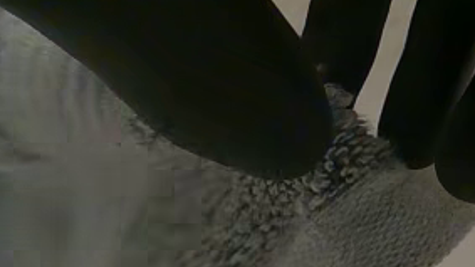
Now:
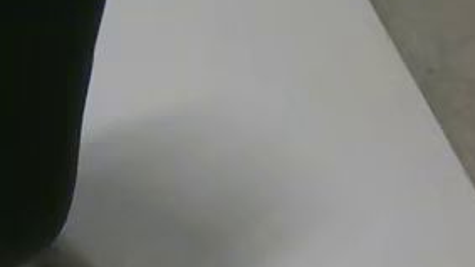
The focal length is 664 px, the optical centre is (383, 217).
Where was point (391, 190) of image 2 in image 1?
out of view
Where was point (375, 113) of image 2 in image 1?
out of view
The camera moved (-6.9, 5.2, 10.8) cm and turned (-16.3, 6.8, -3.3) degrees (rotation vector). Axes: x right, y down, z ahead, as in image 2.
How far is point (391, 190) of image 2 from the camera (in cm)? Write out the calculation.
In image 1: out of view, so can't triangulate
Estimated depth ≈ 49.7 cm
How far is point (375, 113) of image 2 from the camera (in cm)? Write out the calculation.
In image 1: out of view, so can't triangulate
Estimated depth ≈ 52.8 cm
